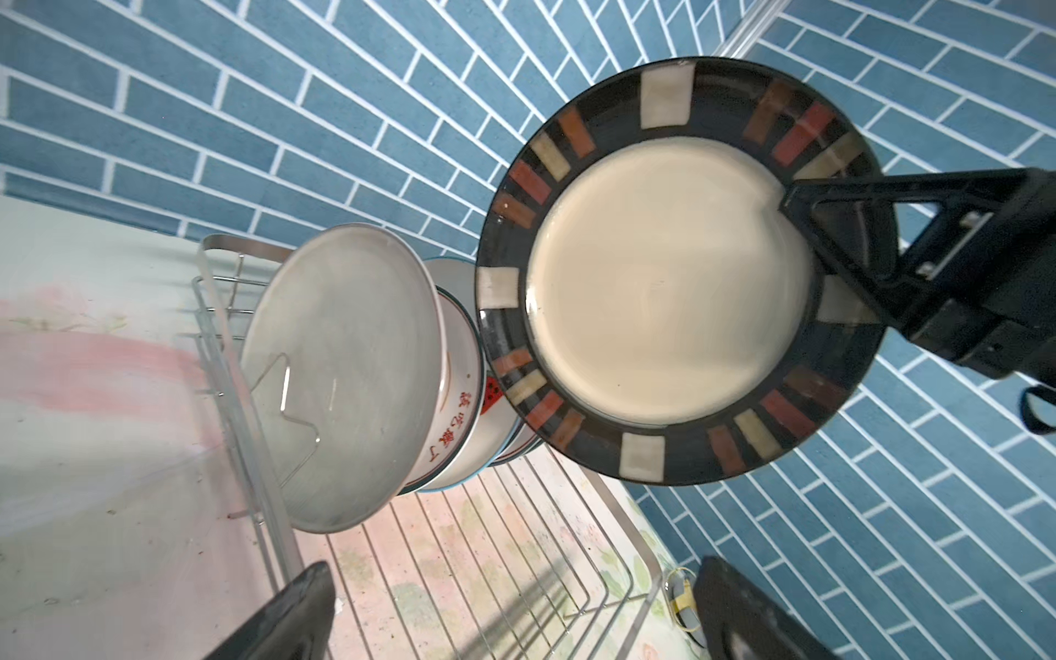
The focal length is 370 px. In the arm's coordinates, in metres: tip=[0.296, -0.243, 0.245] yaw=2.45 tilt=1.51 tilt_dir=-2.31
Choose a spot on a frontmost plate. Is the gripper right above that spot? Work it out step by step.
Frontmost plate: at (731, 102)
Going straight down, the gripper lands: below the image
Gap right in the image: about 0.025 m
Gap up in the image: about 0.161 m
Image right, in the arm's axes = (cos(yaw), sin(yaw)) = (cos(2.45), sin(2.45)) = (-0.770, 0.638)
Image up, in the arm's axes = (-sin(yaw), cos(yaw)) = (-0.638, -0.770)
Move = gap right * image right + gap up * image up = 0.025 * (-0.770, 0.638) + 0.161 * (-0.638, -0.770) = (-0.122, -0.108) m
Goal = tip + move = (0.296, -0.243) + (-0.122, -0.108) = (0.174, -0.351) m
Length of the move = sqrt((-0.122)^2 + (-0.108)^2) = 0.163 m
Lined up (within 0.02 m)? 0.163 >= 0.02, so no
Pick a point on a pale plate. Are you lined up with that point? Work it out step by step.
Pale plate: at (346, 314)
Going straight down, the gripper lands: below the image
Gap right in the image: about -0.082 m
Gap up in the image: about 0.206 m
Image right, in the arm's axes = (cos(yaw), sin(yaw)) = (cos(2.45), sin(2.45)) = (-0.770, 0.638)
Image up, in the arm's axes = (-sin(yaw), cos(yaw)) = (-0.638, -0.770)
Move = gap right * image right + gap up * image up = -0.082 * (-0.770, 0.638) + 0.206 * (-0.638, -0.770) = (-0.068, -0.211) m
Goal = tip + move = (0.296, -0.243) + (-0.068, -0.211) = (0.228, -0.454) m
Length of the move = sqrt((-0.068)^2 + (-0.211)^2) = 0.222 m
Lined up (within 0.02 m)? 0.222 >= 0.02, so no
